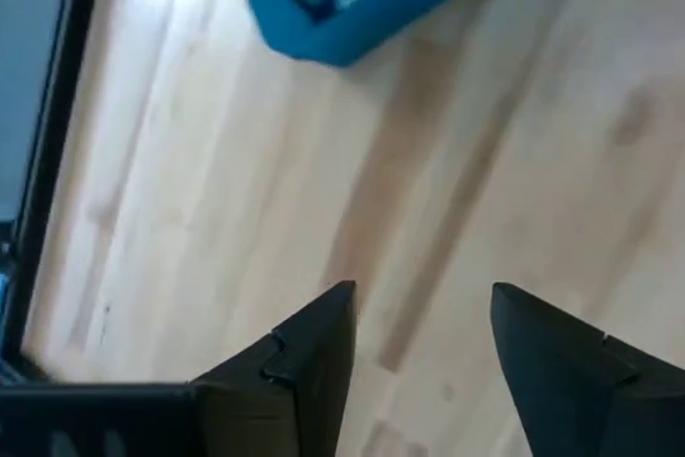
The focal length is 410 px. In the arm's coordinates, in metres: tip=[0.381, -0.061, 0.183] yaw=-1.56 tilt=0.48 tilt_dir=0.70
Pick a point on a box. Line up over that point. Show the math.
Box: pixel (340, 26)
Going straight down, the gripper lands at: (490, 264)
Offset right in the image ≈ -0.078 m
Offset up in the image ≈ 0.141 m
Image right, in the arm's axes = (cos(yaw), sin(yaw)) = (cos(-1.56), sin(-1.56)) = (0.011, -1.000)
Image up, in the arm's axes = (-sin(yaw), cos(yaw)) = (1.000, 0.011)
Move = offset right × image right + offset up × image up = -0.078 × (0.011, -1.000) + 0.141 × (1.000, 0.011) = (0.140, 0.080) m
New position = tip + move = (0.381, -0.061) + (0.140, 0.080) = (0.521, 0.019) m
Length of the move = √(0.140² + 0.080²) = 0.161 m
Lined up before moving (within 0.02 m)? 0.161 ≥ 0.02, so no
